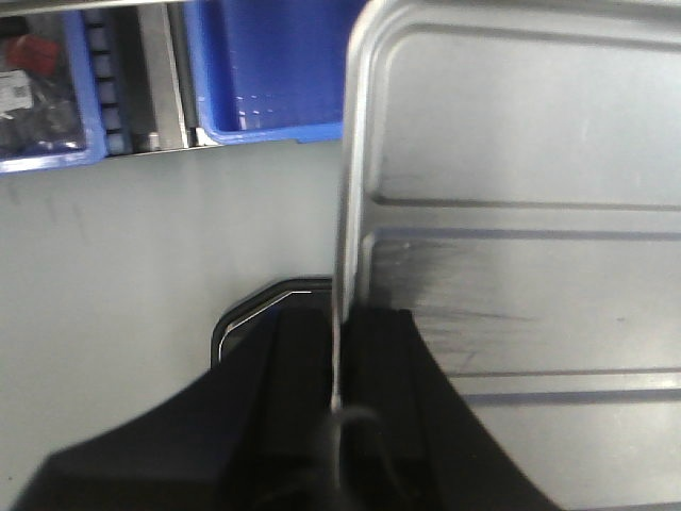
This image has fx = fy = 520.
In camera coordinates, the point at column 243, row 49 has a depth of seventy-six centimetres.
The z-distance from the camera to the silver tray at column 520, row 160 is thirteen centimetres.
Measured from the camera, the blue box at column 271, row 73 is seventy-seven centimetres away.
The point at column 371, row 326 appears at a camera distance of eleven centimetres.
